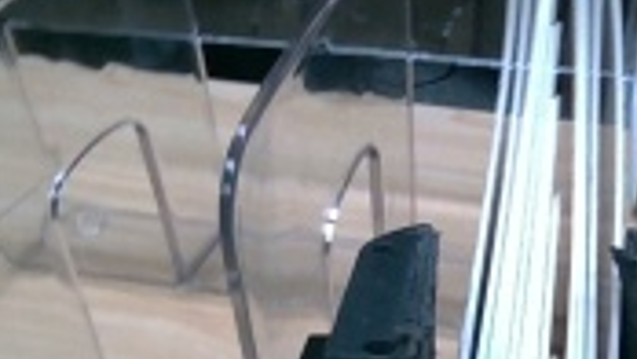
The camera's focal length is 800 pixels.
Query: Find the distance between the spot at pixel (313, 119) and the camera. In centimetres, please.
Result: Around 18.9 cm.
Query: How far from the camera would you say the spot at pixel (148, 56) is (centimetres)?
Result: Around 27.4 cm.
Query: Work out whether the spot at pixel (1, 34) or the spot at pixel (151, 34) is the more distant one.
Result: The spot at pixel (151, 34).
